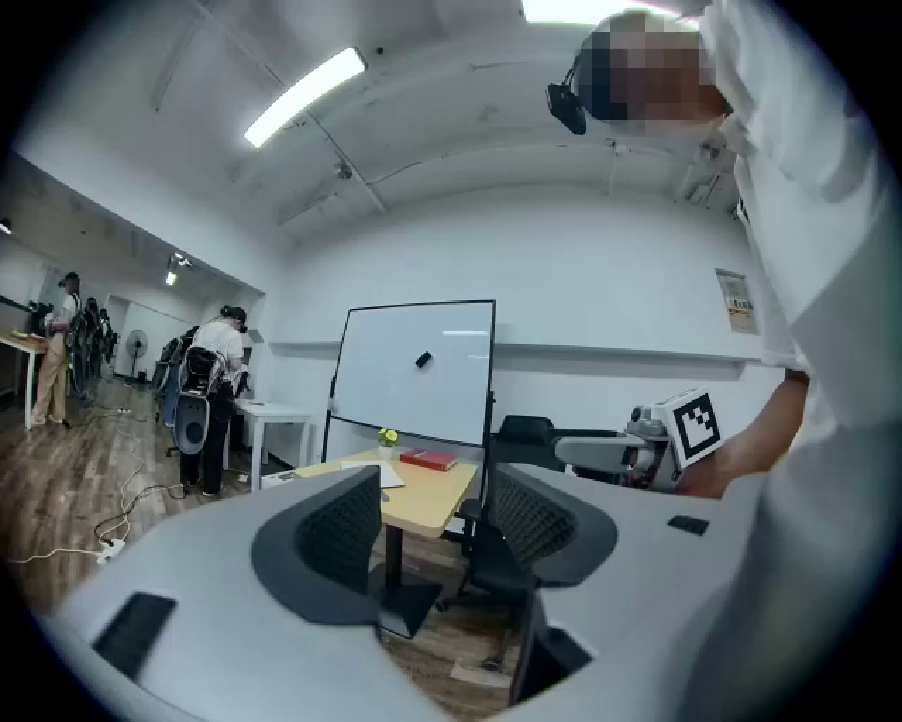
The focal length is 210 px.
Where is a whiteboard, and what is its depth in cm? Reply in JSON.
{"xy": [437, 399], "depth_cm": 131.4}
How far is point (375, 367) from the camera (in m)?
1.506
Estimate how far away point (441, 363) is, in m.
1.354
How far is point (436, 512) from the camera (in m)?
0.564
